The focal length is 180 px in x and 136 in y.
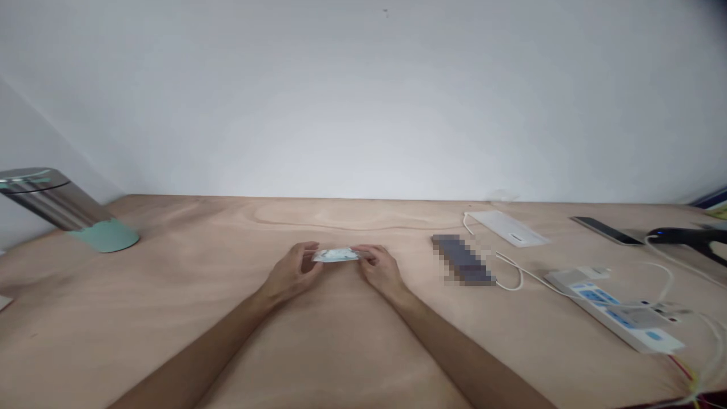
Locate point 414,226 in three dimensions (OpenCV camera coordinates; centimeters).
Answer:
(15.2, 9.1, 56.5)

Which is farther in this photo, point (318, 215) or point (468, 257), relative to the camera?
point (318, 215)

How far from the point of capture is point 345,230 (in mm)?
502

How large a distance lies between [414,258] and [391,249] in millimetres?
61

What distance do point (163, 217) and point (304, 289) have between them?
47.7cm

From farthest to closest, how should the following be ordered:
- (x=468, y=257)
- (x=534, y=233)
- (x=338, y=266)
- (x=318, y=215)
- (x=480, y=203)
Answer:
1. (x=480, y=203)
2. (x=534, y=233)
3. (x=318, y=215)
4. (x=468, y=257)
5. (x=338, y=266)

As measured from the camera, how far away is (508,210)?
0.743 m

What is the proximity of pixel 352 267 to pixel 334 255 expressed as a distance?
5.3 cm

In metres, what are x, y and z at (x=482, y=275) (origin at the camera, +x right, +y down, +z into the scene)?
(0.267, 0.212, 0.431)

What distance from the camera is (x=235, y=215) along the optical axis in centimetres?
49.6

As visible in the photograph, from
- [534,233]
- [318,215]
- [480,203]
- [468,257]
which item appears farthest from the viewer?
[480,203]

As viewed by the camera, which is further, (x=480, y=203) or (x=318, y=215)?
(x=480, y=203)

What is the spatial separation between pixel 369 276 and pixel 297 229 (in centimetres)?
25.0

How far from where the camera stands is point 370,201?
65.5cm

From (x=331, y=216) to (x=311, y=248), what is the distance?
19.1 cm

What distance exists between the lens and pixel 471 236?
542 mm

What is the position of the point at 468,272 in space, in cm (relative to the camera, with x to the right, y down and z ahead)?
(23.7, 20.3, 42.9)

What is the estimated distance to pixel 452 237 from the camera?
0.503 metres

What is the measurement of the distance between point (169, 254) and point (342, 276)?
366mm

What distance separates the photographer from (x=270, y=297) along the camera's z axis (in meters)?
0.273

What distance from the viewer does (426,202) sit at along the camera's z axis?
0.711 metres

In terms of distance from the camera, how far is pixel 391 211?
61.5 cm
